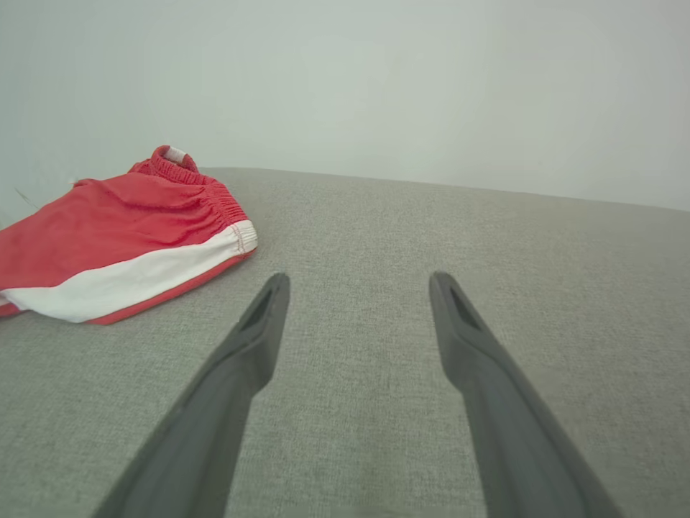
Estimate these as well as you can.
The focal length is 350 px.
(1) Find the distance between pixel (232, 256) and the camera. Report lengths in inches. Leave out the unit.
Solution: 10.4
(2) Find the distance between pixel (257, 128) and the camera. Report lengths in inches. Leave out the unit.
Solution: 24.0
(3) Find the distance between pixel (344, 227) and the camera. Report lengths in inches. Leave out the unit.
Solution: 12.9
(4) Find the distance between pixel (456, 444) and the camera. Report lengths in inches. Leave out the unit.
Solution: 6.9
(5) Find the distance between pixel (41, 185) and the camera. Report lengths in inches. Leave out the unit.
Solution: 27.7
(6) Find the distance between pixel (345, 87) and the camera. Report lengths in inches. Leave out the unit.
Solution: 22.2
